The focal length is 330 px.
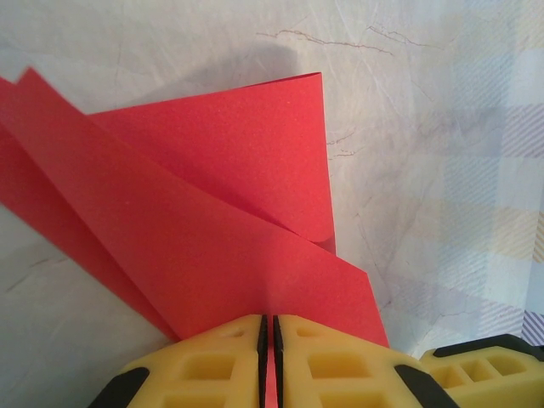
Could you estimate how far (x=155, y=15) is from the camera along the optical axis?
65 millimetres

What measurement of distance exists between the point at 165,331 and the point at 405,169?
0.125 meters

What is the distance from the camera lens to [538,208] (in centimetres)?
47.9

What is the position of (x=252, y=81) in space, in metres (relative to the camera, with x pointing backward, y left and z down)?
(-0.085, 0.004, -0.031)

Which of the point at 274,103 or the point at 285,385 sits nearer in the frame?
the point at 285,385

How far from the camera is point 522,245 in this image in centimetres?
42.2

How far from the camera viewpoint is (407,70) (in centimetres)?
14.2

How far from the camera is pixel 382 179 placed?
13.9 cm

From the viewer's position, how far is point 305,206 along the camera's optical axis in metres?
0.101

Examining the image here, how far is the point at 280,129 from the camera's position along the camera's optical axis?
8.9cm

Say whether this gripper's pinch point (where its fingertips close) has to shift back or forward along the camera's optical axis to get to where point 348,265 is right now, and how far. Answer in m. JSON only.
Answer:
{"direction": "forward", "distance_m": 0.022}

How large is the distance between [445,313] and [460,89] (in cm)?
14.5

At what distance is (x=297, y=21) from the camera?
0.093m

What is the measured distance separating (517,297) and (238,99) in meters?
0.528

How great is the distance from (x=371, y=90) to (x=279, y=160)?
0.058 meters

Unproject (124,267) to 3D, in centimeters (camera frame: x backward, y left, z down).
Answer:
(-6.6, 2.8, 1.2)

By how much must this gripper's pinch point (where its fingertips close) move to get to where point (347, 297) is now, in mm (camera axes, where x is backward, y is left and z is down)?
(-23, -27, -3)

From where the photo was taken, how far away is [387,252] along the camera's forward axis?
150 millimetres

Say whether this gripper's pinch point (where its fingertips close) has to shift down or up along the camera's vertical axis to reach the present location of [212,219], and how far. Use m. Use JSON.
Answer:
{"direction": "up", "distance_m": 0.032}

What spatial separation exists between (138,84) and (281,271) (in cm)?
5.9

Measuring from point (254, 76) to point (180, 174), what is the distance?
0.109ft

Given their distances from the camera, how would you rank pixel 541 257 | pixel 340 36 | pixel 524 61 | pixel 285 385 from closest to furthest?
1. pixel 285 385
2. pixel 340 36
3. pixel 524 61
4. pixel 541 257

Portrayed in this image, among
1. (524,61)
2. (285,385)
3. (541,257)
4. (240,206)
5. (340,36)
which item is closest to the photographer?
(285,385)

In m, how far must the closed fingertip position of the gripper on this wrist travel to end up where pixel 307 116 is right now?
0.061

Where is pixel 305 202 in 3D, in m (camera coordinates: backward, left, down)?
(-0.101, -0.012, -0.001)

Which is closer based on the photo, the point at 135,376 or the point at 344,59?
the point at 135,376

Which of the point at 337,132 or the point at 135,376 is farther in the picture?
the point at 337,132
